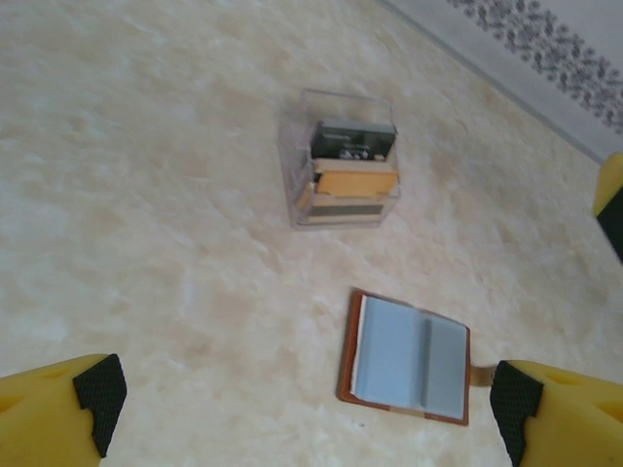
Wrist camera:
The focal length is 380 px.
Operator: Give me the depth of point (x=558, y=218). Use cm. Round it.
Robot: 58
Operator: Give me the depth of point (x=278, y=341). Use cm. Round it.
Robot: 34
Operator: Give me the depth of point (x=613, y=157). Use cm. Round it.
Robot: 23
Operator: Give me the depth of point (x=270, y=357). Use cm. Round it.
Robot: 33
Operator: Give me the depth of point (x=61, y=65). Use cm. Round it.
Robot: 32
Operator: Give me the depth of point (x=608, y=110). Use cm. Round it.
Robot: 63
